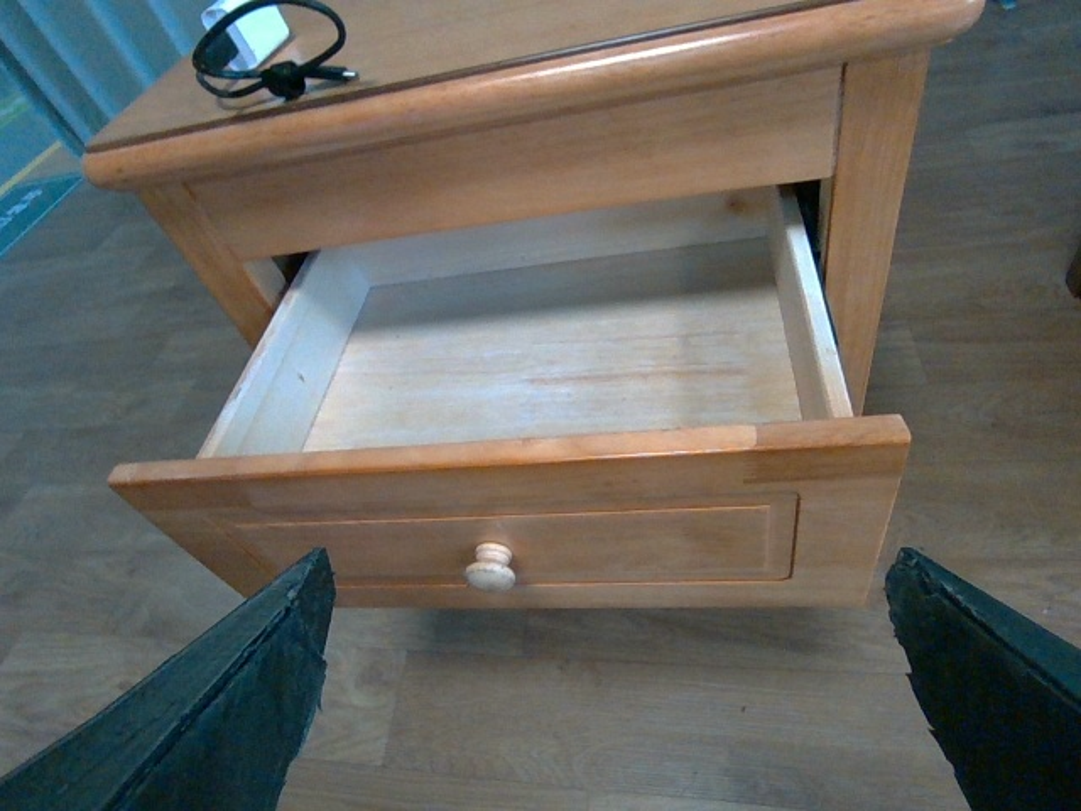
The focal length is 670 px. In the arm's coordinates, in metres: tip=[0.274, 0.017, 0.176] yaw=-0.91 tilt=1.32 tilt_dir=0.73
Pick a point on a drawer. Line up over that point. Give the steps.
Drawer: at (586, 409)
Going straight down, the gripper lands: below the picture
Gap right in the picture ~ -0.035 m
Gap up in the picture ~ 0.254 m
Picture right, in the arm's axes = (cos(yaw), sin(yaw)) = (cos(-0.91), sin(-0.91)) = (0.614, -0.790)
Picture up, in the arm's axes = (-sin(yaw), cos(yaw)) = (0.790, 0.614)
Move = gap right * picture right + gap up * picture up = -0.035 * (0.614, -0.790) + 0.254 * (0.790, 0.614) = (0.179, 0.184) m
New position = tip + move = (0.274, 0.017) + (0.179, 0.184) = (0.453, 0.201) m
Distance to move = sqrt(0.179**2 + 0.184**2) = 0.257 m
Lined up before moving (within 0.02 m)? 0.257 >= 0.02, so no
